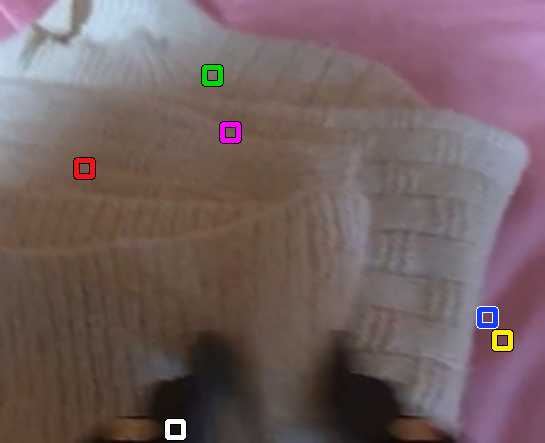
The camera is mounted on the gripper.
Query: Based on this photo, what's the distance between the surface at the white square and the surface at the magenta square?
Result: 156mm
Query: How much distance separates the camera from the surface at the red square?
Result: 214mm
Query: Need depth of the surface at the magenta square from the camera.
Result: 215mm
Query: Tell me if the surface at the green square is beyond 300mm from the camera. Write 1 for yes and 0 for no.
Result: 0
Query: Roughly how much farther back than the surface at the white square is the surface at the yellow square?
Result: 98mm
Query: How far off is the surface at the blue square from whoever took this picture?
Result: 186mm
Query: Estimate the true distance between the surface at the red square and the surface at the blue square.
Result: 204mm
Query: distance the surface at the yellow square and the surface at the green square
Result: 198mm
